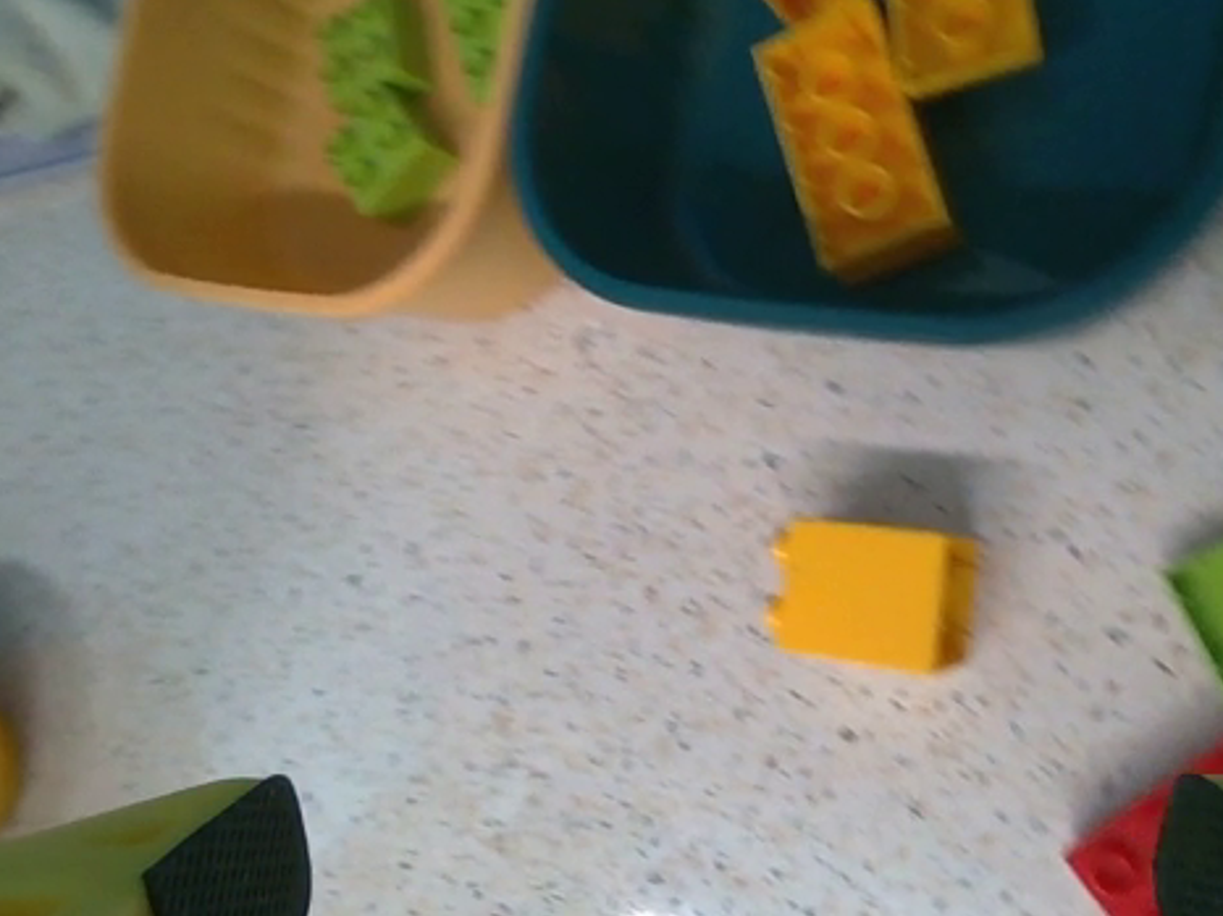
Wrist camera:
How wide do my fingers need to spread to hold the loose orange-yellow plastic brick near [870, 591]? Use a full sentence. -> From the image, the width of the loose orange-yellow plastic brick near [870, 591] is estimated at 3.1 centimeters.
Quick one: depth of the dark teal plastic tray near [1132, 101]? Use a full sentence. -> The range from the camera to the dark teal plastic tray near [1132, 101] is 24.5 centimeters.
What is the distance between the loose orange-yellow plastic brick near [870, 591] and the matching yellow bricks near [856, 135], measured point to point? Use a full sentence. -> The distance separating the loose orange-yellow plastic brick near [870, 591] and the matching yellow bricks near [856, 135] is roughly 11.1 centimeters.
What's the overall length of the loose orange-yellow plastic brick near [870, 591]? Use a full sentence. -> In the real world, the longest dimension of the loose orange-yellow plastic brick near [870, 591] is about 4.5 centimeters.
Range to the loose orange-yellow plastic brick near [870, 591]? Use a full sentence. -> Along the camera's viewing axis, the loose orange-yellow plastic brick near [870, 591] is 23.2 centimeters out.
